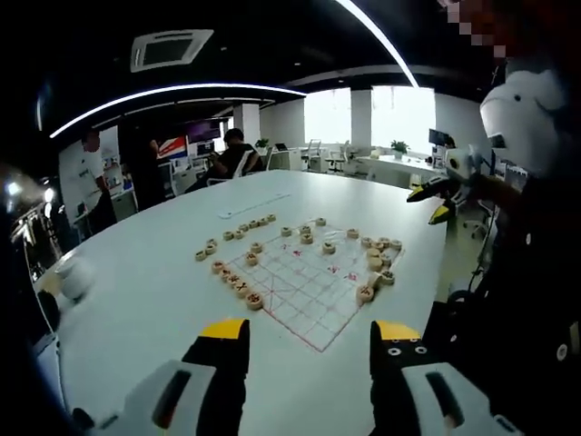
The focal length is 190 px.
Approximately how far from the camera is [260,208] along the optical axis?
0.618 meters

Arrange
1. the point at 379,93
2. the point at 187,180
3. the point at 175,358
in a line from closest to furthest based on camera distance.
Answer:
the point at 175,358, the point at 187,180, the point at 379,93

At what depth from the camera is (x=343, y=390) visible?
0.482ft

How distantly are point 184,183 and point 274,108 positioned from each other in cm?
458.1

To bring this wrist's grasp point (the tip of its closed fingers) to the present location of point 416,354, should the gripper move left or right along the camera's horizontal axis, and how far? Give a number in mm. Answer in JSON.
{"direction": "right", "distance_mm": 55}

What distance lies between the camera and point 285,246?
1.328 feet

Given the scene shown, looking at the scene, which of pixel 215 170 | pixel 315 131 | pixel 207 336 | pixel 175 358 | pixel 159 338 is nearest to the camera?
pixel 207 336

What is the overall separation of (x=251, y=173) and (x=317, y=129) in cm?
343.6

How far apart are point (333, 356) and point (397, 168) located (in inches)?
90.84

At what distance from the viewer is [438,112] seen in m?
2.755

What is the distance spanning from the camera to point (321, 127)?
474.0 cm

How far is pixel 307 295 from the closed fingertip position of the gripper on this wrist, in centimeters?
15.9

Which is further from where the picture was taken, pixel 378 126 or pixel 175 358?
pixel 378 126

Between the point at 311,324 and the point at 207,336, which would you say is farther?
the point at 311,324

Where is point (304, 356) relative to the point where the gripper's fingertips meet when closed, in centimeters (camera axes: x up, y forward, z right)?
(-9.0, 6.4, 0.3)

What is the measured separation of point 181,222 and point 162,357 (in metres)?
0.495

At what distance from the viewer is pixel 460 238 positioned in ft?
5.742

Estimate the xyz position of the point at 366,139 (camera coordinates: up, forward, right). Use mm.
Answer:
(2381, 4189, 1549)

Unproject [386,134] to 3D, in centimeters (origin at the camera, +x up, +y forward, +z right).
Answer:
(239.4, 384.2, 196.6)

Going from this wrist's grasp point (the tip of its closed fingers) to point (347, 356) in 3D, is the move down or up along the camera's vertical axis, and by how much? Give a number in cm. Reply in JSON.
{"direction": "down", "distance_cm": 9.0}

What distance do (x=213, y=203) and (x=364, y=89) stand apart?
490.3 centimetres

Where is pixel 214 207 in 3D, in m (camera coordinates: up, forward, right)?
(0.102, 0.663, -0.340)

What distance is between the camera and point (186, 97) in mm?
3092

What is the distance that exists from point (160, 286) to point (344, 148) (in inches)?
189.51

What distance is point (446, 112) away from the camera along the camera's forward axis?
2.633 meters

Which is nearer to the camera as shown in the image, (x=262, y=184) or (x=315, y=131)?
(x=262, y=184)

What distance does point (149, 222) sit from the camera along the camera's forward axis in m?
0.575
